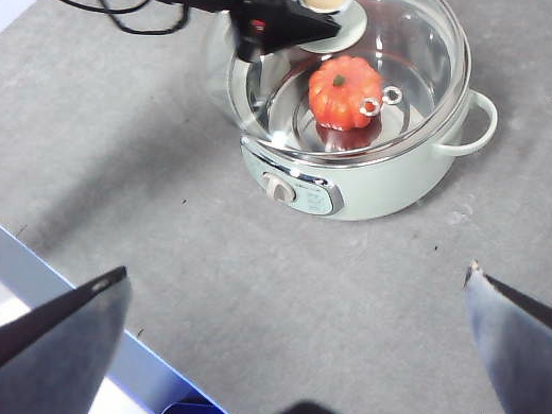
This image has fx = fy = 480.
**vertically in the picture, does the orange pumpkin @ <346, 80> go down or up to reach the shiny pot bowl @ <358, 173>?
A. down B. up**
A

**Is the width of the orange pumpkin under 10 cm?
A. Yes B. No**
A

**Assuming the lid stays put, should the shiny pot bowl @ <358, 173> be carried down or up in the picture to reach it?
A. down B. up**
B

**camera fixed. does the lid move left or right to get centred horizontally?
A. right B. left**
B

